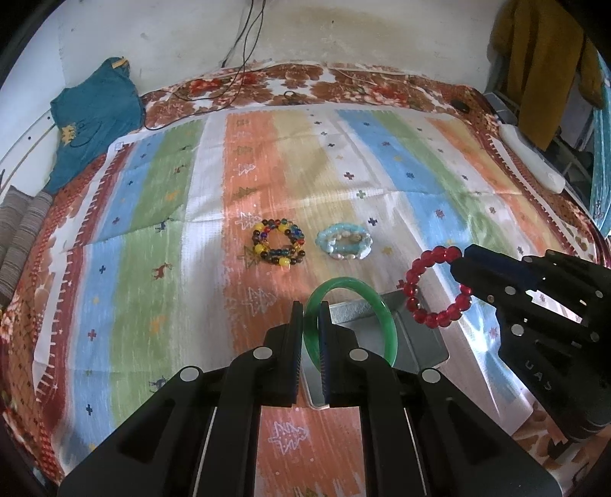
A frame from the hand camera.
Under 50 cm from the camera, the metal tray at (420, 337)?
yep
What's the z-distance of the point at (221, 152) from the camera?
Close to 45 cm.
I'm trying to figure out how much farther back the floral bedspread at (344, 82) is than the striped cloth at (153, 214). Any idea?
Roughly 36 cm farther from the camera.
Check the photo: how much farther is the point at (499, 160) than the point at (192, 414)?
Something like 54 cm.
